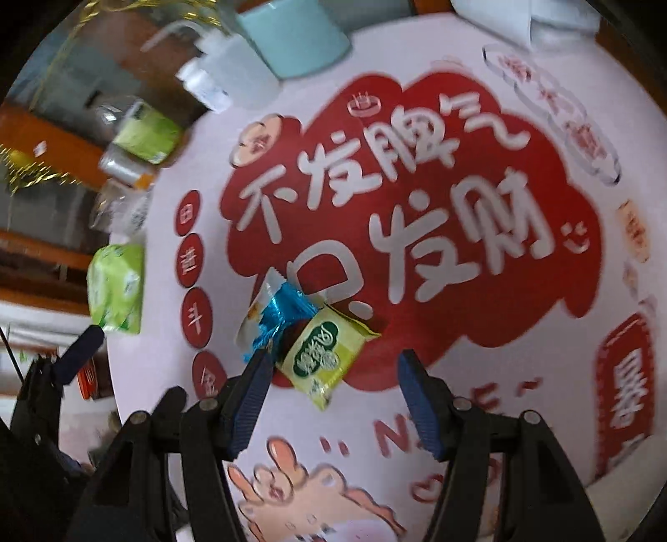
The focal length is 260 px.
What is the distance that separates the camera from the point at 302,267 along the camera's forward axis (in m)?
0.197

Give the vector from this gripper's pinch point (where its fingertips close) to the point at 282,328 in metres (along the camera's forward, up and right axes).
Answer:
(0.046, 0.007, -0.038)

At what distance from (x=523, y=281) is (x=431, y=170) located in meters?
0.107

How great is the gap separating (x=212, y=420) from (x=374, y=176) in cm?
19.1

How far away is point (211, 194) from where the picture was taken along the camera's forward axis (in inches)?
9.98

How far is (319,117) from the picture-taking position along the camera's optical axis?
0.219 metres

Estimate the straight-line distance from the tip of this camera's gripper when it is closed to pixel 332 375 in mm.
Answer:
37

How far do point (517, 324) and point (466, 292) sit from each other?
0.142 feet

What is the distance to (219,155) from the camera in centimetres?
26.4

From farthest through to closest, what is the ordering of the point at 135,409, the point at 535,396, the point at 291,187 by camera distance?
the point at 135,409 → the point at 291,187 → the point at 535,396

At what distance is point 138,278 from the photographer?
274 mm

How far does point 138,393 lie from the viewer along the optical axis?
26.6 centimetres

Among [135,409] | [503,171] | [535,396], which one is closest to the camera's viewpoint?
[535,396]

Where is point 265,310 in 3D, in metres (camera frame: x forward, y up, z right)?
(0.180, -0.017, -0.050)

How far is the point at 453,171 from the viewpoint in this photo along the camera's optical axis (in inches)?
6.52

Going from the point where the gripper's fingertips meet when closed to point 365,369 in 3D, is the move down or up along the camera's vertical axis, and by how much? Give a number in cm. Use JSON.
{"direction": "down", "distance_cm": 2.0}

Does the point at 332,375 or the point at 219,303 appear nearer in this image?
the point at 332,375

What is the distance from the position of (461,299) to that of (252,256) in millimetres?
172

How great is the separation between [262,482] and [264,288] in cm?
18.4

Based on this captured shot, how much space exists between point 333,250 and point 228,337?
122 mm

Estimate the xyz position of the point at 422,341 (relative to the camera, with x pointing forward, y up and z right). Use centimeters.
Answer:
(15.8, -3.6, 5.8)

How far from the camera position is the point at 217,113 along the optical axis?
0.941ft

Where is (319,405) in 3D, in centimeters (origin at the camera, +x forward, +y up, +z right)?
(16.4, -8.2, -1.0)

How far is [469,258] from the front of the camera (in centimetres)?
15.5

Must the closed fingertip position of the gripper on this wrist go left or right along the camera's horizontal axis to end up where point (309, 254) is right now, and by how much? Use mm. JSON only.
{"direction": "left", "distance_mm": 21}

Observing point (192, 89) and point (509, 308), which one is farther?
point (192, 89)

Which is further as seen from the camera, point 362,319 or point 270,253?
point 270,253
